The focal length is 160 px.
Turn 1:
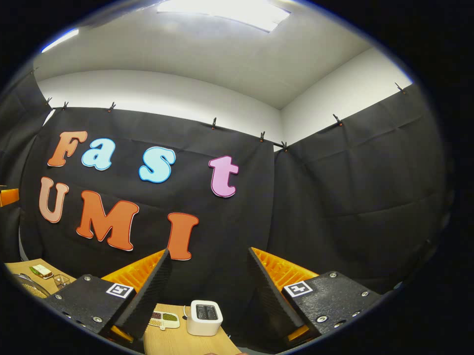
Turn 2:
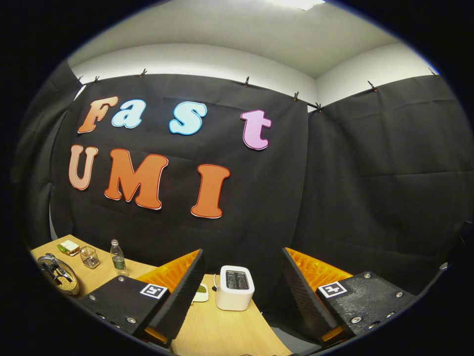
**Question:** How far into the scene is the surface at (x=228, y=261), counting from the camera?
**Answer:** Around 0.77 m.

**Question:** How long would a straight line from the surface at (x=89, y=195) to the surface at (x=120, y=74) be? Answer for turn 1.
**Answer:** About 2.13 m, straight-line.

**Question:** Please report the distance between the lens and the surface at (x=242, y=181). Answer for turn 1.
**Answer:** That's 0.89 m.

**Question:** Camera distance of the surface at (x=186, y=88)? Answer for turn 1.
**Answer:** 1.72 m.

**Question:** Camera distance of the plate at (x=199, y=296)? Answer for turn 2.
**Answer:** About 0.50 m from the camera.

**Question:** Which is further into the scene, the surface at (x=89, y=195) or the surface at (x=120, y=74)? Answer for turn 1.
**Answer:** That's the surface at (x=120, y=74).

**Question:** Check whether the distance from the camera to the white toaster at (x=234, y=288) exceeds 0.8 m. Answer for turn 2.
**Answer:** no

